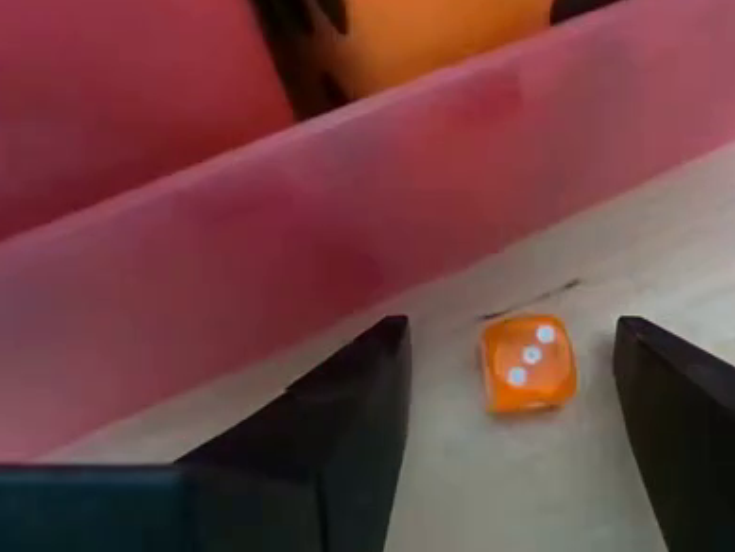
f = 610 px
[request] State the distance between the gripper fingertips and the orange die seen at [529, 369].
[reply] 7 mm
